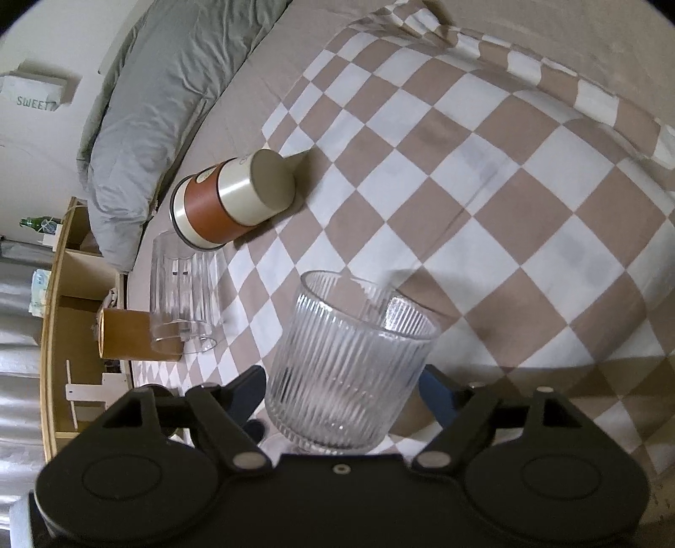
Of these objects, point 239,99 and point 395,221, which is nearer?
point 395,221

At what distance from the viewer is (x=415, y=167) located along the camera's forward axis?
18.0 centimetres

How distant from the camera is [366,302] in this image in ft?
0.505

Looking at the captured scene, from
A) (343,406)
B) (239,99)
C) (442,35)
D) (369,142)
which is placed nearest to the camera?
(343,406)

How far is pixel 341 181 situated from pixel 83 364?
1.133m

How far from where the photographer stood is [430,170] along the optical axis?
0.566 ft

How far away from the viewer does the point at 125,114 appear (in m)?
0.648

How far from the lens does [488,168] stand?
149mm

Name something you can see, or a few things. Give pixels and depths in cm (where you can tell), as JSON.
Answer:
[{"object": "shelf", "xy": [68, 295]}, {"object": "brown cylinder", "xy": [127, 335], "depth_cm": 32.7}]

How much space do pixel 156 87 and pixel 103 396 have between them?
84.9 cm

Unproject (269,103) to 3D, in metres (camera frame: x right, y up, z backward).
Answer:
(-0.131, 0.331, -0.467)

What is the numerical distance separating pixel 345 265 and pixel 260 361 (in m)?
0.116

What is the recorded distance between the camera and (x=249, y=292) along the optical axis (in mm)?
282

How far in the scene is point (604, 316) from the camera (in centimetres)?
10.8

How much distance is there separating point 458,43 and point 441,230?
24.1 centimetres

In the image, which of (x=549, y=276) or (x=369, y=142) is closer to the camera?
(x=549, y=276)

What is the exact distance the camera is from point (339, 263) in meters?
0.213

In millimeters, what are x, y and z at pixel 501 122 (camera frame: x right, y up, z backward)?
(89, 98, -144)
